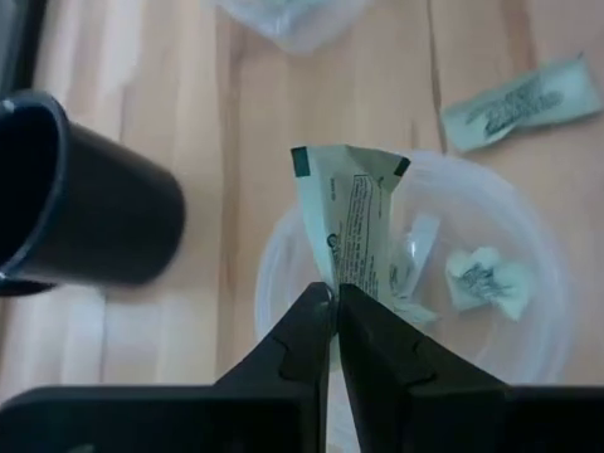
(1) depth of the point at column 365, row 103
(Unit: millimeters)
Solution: 222 mm
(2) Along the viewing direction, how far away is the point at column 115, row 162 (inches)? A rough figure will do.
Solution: 8 in
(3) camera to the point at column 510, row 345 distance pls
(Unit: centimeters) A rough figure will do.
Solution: 17 cm
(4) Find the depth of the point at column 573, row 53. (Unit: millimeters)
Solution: 182 mm
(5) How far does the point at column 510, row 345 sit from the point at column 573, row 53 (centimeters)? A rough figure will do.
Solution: 13 cm
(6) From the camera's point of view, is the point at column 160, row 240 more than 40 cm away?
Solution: nope
